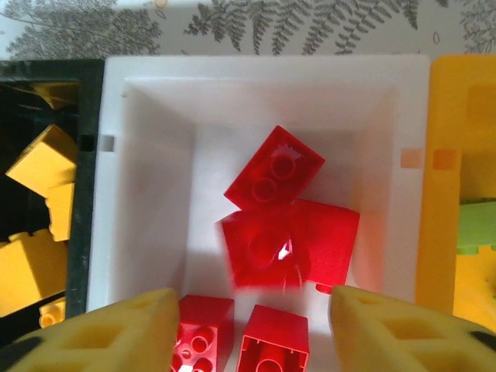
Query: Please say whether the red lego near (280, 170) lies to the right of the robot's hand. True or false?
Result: true
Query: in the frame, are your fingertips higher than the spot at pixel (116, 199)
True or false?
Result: False.
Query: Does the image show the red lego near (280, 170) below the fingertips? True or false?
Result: False.
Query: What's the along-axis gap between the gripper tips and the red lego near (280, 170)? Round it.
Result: Approx. 0.07 m.
